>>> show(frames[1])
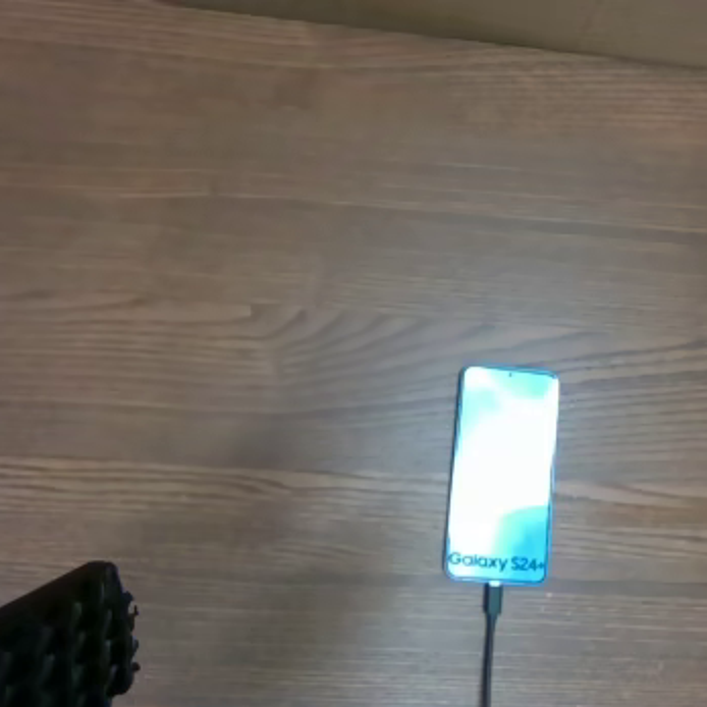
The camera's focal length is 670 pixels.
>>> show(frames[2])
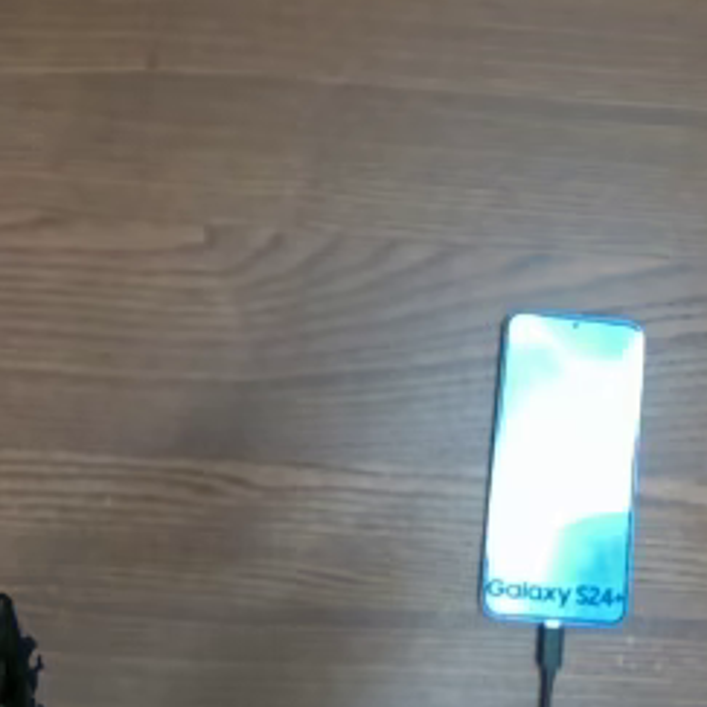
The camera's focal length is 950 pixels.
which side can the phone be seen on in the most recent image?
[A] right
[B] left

A

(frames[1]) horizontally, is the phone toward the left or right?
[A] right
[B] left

A

